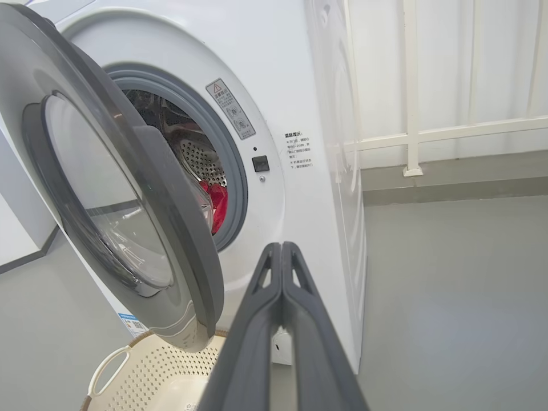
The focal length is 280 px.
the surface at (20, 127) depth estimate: 38.7 centimeters
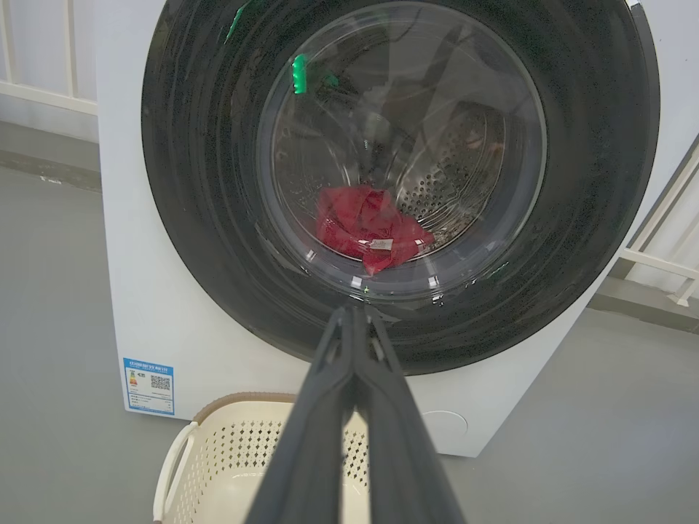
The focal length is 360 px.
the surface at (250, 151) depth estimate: 34.0 centimeters
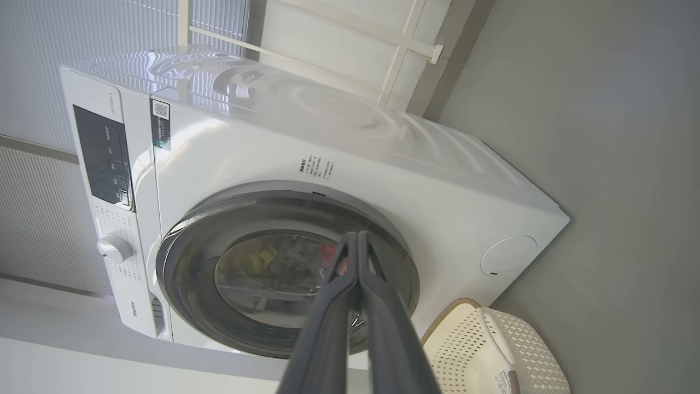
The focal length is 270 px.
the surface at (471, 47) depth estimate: 86.8 centimeters
